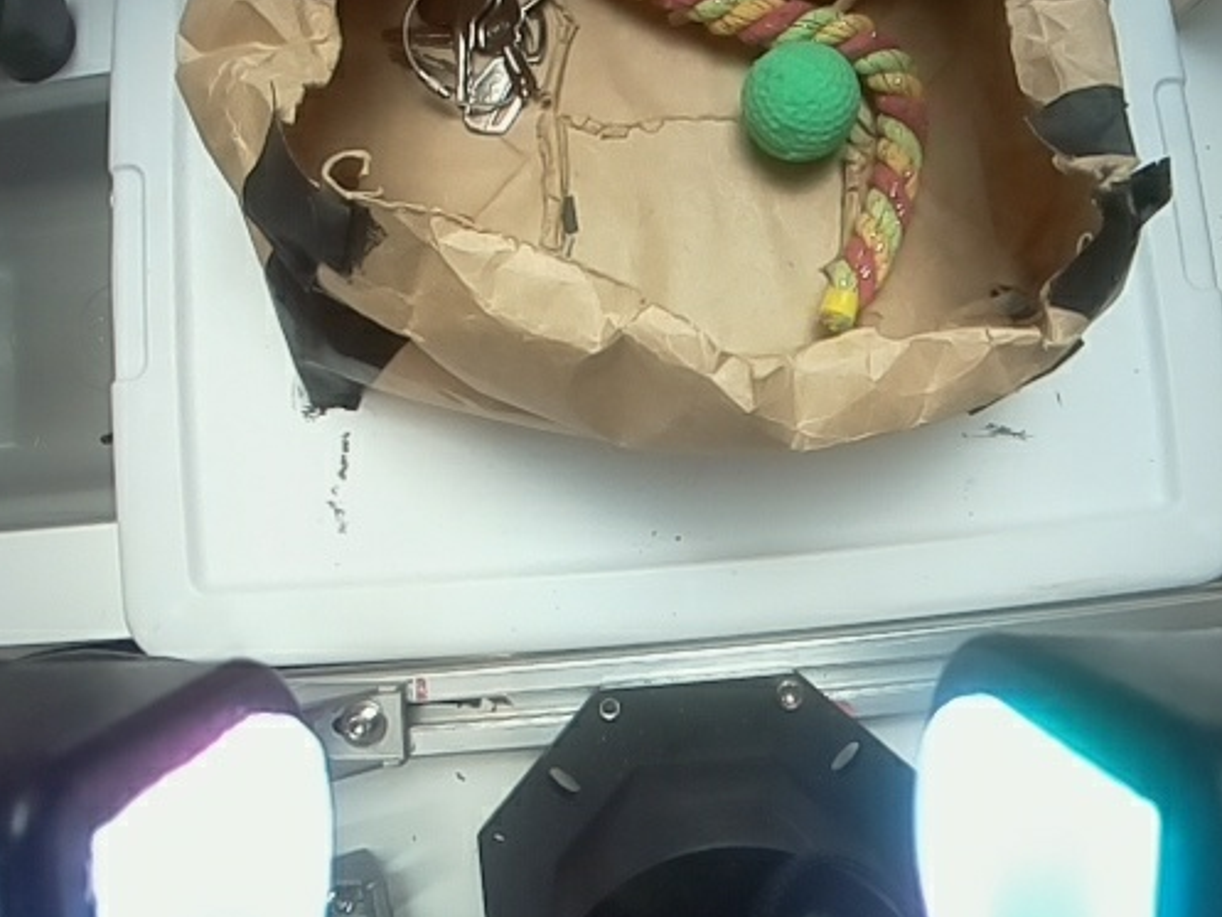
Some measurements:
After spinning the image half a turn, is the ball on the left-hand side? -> yes
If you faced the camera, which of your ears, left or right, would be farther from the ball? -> right
